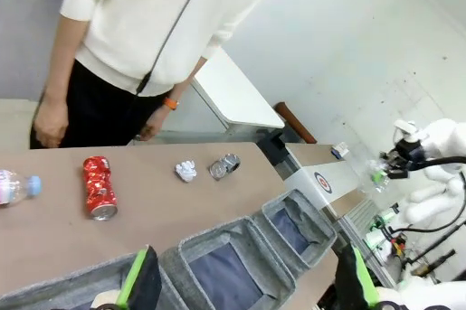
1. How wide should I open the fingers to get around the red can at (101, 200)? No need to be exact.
It's about 5 cm across.
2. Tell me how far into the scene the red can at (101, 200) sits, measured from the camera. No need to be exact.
Roughly 56 cm from the viewpoint.
